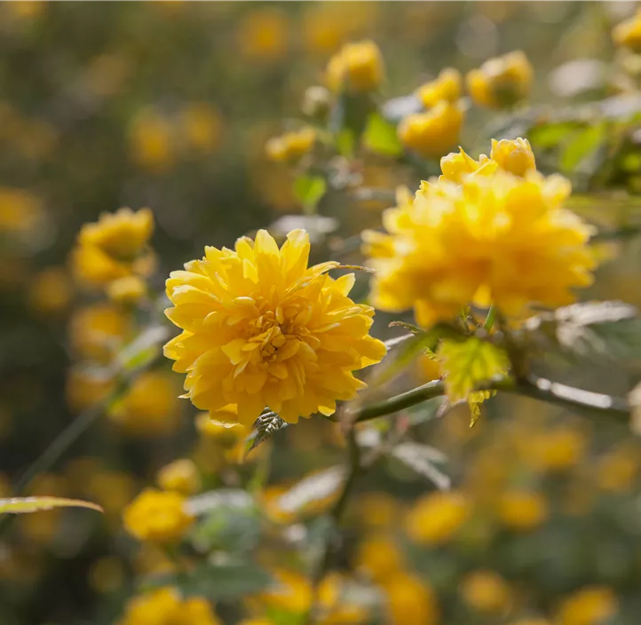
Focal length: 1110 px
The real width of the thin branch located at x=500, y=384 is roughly 0.1 inches.
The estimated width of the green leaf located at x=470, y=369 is 0.5 inches.
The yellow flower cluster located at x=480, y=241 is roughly 1.5 inches across.
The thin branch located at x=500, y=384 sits 8.8 inches from the camera.
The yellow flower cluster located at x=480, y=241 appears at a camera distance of 7.8 inches.
